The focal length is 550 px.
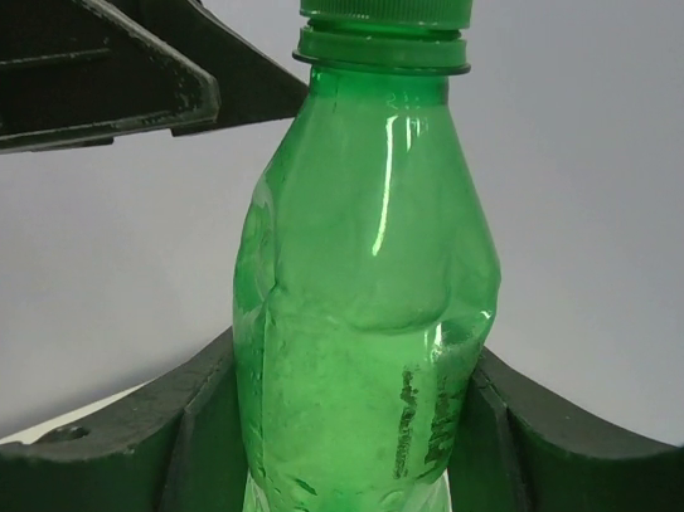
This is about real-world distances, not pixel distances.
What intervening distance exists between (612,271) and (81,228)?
685mm

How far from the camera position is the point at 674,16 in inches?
22.50

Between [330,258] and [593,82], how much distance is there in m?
0.67

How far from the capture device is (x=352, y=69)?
94mm

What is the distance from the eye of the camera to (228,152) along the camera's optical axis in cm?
81.0

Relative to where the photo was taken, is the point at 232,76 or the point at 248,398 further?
the point at 232,76

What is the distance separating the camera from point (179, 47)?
267 millimetres

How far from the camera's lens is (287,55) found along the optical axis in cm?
82.3

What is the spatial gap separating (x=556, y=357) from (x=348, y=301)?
2.541 feet

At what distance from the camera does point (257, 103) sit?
26.6 centimetres

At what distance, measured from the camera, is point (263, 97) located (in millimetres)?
265

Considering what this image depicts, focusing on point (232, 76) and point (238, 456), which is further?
point (232, 76)

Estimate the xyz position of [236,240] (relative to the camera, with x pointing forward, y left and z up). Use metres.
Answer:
(0.869, 0.166, 0.023)

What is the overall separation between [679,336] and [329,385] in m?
0.69

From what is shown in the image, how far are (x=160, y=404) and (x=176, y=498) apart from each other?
0.052 ft

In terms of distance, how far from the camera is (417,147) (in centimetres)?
9.5

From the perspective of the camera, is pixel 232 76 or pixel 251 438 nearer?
pixel 251 438

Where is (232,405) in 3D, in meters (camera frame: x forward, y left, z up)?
(0.114, 0.023, -0.031)

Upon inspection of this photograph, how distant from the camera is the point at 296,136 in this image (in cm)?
10.0

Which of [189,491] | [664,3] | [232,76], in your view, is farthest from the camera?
[664,3]

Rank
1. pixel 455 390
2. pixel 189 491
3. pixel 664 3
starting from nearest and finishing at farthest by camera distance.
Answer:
pixel 189 491 → pixel 455 390 → pixel 664 3

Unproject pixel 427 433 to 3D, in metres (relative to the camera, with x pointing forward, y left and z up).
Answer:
(0.107, -0.017, -0.035)

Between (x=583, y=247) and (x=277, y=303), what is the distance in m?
0.70
